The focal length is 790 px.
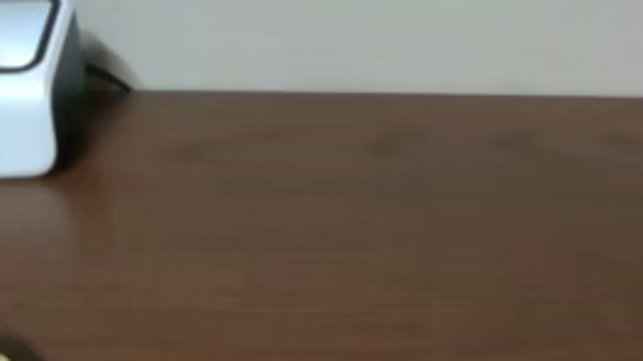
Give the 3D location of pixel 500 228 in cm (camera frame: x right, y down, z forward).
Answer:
(10.2, 2.7, 44.7)

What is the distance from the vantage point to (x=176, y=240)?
44.3cm

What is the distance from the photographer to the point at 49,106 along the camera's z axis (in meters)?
0.483

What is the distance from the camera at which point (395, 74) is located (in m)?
0.609

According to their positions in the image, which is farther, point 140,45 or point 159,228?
point 140,45

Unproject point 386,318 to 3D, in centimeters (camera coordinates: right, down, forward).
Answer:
(3.2, 6.7, 38.1)

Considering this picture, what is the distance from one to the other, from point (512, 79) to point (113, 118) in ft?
0.986

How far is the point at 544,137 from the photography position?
0.546 metres

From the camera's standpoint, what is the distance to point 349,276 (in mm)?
410

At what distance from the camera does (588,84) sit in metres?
0.602

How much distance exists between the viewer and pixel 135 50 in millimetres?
615

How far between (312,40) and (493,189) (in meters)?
0.195

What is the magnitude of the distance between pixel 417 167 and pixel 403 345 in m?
0.174

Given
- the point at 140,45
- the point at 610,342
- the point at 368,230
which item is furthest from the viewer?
the point at 140,45

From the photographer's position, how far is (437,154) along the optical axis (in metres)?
0.527

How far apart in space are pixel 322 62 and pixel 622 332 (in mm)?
324

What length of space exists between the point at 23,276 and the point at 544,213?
0.959 ft

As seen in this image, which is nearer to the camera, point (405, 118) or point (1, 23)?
point (1, 23)

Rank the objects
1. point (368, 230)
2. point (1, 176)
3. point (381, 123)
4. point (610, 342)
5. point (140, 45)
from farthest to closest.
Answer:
point (140, 45), point (381, 123), point (1, 176), point (368, 230), point (610, 342)

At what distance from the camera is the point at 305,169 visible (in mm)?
512

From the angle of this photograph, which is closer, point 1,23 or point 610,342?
point 610,342

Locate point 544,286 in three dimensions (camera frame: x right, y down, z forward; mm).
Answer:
(115, 55, 400)

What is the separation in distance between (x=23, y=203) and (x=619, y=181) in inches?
14.49
